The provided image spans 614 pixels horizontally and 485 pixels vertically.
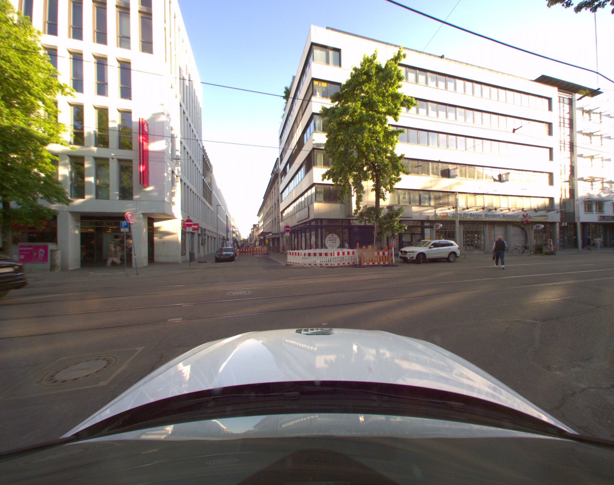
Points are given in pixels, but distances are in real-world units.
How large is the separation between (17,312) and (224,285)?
5.00 meters

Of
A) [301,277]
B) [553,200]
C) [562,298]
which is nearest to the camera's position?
[562,298]

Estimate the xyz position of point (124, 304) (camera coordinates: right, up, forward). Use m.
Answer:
(-5.11, -1.71, 6.28)

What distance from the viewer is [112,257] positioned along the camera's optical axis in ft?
56.3

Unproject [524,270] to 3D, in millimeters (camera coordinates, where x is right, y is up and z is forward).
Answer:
(10310, -1402, 11101)

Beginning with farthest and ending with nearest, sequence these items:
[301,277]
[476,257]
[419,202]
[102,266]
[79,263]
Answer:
[419,202]
[476,257]
[102,266]
[79,263]
[301,277]

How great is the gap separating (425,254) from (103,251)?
2526 centimetres

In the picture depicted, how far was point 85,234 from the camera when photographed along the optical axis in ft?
59.4

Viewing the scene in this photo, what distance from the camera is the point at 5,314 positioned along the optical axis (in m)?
5.53

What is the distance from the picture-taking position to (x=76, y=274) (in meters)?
13.5

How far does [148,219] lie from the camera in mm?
19330

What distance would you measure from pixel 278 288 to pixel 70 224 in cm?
1660

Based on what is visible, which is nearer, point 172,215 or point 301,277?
point 301,277

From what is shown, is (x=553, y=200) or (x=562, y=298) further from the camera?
(x=553, y=200)

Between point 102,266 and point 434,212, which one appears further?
point 434,212

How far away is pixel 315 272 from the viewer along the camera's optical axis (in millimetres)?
12431

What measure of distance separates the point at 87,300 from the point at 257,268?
9088 mm

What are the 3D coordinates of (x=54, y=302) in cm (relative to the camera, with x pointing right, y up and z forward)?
(-737, -174, 660)

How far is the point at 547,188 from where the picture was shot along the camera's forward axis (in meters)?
28.1

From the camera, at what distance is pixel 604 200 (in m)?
31.5

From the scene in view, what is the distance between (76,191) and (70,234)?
4149 millimetres

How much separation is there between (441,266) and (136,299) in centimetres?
1463

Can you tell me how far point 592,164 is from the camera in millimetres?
31017
